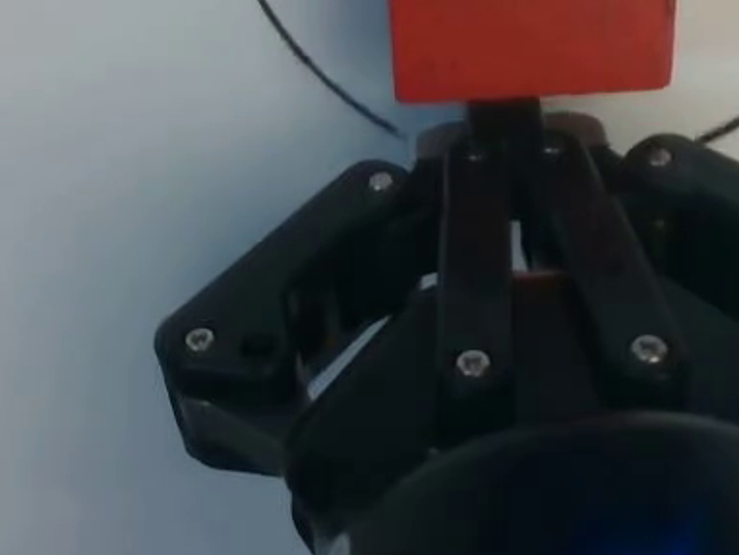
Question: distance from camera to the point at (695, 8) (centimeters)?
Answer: 24.4 centimeters

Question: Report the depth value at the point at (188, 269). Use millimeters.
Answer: 279 millimeters

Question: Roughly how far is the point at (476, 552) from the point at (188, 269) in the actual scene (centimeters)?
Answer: 17.8 centimeters

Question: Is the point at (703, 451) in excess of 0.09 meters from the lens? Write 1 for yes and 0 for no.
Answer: 1

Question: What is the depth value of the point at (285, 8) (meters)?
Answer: 0.248 meters

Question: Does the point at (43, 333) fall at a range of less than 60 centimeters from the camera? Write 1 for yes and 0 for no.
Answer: 1

